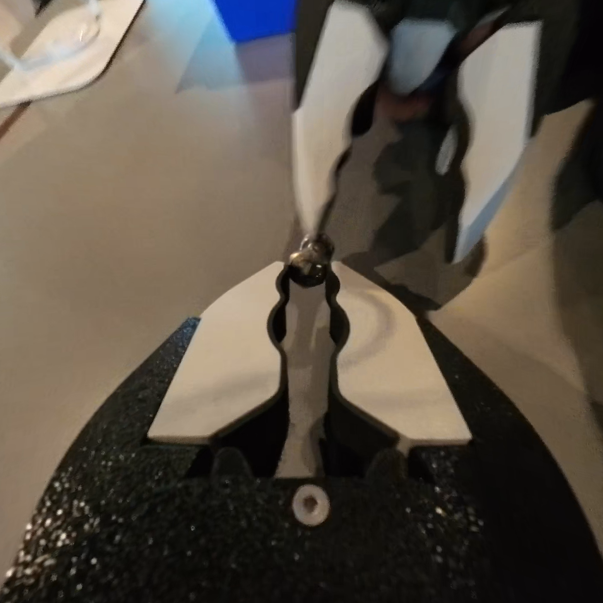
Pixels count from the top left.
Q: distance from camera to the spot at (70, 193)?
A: 27.1 cm.
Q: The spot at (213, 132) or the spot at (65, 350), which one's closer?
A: The spot at (65, 350).
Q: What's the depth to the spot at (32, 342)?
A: 20.9 cm.
